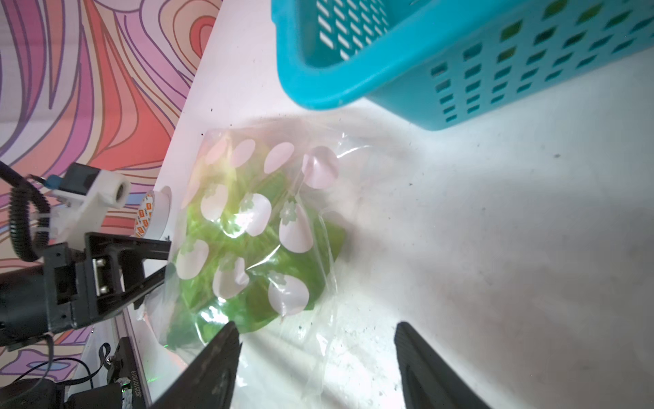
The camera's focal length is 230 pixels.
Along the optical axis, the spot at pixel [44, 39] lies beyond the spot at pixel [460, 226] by 9.5 inches.
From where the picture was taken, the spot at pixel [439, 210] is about 5.7 inches away.
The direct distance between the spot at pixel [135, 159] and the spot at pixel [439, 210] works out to 23.9 inches.
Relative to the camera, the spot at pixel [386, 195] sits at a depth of 6.6 inches.
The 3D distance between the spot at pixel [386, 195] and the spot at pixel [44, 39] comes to 23.5 inches.
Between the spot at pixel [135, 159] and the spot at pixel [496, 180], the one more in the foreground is the spot at pixel [496, 180].
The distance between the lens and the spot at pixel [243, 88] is 13.5 inches.
